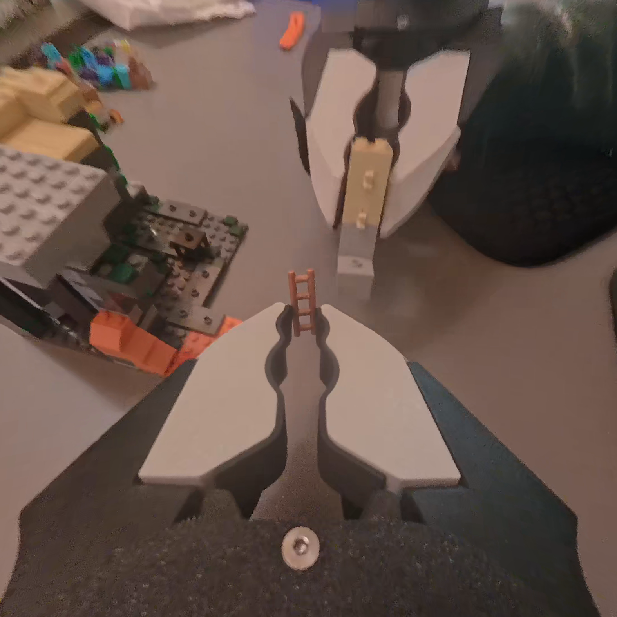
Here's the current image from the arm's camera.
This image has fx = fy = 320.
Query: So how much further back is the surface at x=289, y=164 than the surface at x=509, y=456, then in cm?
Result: 22.5 centimetres
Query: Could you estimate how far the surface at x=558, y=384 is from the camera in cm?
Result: 19.5 centimetres
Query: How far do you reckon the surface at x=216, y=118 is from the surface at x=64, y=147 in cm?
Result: 20.8 centimetres
